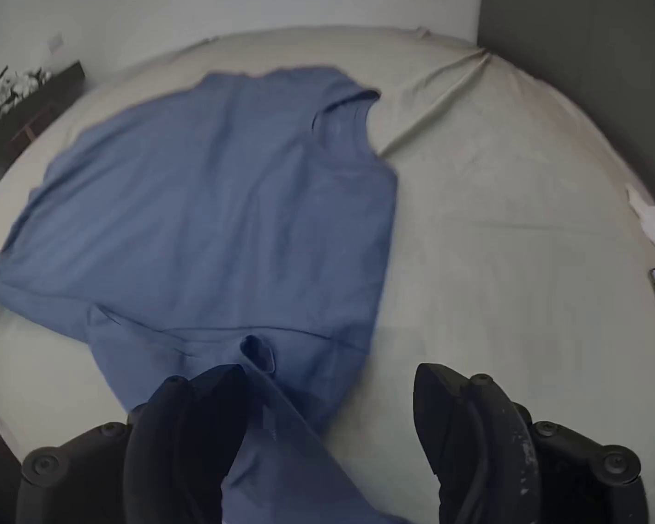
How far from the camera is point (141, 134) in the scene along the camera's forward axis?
293 mm

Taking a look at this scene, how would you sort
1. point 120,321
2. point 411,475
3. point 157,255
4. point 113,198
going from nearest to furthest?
1. point 411,475
2. point 120,321
3. point 157,255
4. point 113,198

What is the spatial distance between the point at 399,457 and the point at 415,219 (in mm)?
162

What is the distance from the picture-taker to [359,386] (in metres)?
0.13

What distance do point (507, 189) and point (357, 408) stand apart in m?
0.23

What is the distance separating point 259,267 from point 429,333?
146 millimetres

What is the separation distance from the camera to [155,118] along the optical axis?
0.32 meters

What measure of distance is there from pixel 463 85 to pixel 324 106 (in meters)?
0.29

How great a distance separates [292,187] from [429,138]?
0.541 feet

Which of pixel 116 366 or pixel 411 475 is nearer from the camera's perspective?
pixel 411 475

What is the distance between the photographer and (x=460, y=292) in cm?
15.7

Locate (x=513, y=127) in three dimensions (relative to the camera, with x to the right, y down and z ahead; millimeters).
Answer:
(275, -197, 287)

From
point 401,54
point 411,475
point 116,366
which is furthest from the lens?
point 401,54

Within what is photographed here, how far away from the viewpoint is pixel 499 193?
208 millimetres

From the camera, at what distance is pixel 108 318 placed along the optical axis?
0.649ft

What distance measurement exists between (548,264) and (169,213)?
37.9 cm

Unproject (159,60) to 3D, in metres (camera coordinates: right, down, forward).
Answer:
(-0.631, -0.733, 0.642)

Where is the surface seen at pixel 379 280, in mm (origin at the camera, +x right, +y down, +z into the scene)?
(33, 12, 164)

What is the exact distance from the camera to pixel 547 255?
169 millimetres

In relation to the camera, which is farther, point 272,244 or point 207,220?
point 207,220

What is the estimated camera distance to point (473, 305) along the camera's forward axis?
0.15 meters

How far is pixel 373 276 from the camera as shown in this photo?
6.47 inches

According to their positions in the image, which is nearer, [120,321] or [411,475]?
[411,475]
